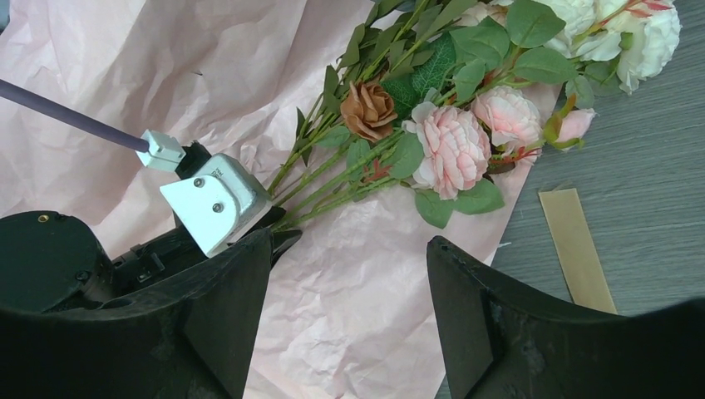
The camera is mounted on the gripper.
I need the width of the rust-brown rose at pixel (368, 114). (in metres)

Approximately 0.039m.

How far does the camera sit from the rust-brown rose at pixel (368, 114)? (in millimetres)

I'd estimate 265mm.

